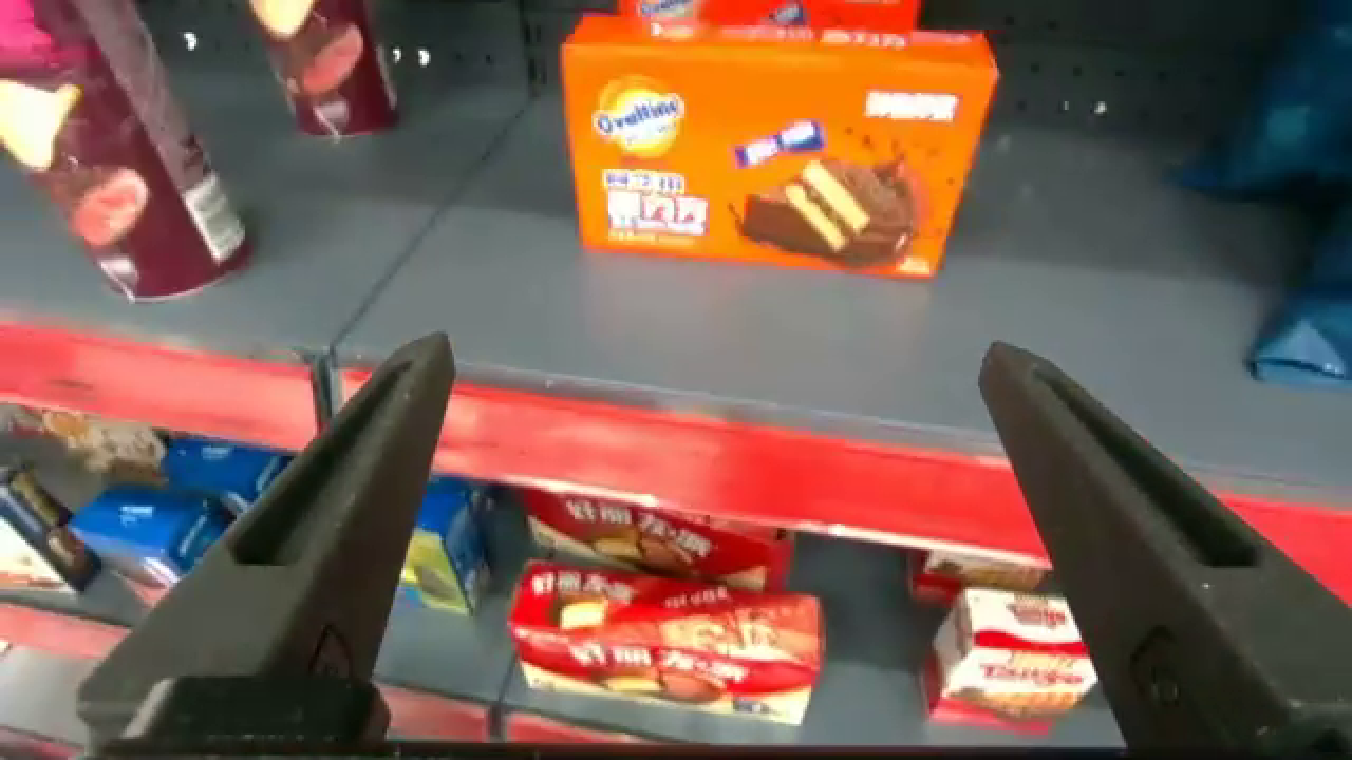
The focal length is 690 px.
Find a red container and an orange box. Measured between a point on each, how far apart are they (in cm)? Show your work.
Red container: pixel (330, 66), depth: about 41.8 cm
Orange box: pixel (772, 140), depth: about 30.3 cm
Offset across the image: about 26.6 cm
Depth offset = 41.8 - 30.3 = 11.5 cm
Total distance = sqrt(offset across the image^2 + depth offset^2) = sqrt(26.6^2 + 11.5^2) = 29.0 cm
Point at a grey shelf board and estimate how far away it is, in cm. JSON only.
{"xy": [1120, 273], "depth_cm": 34.8}
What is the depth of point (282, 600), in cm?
7.2
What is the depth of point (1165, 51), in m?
0.42
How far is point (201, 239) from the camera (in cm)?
32.1
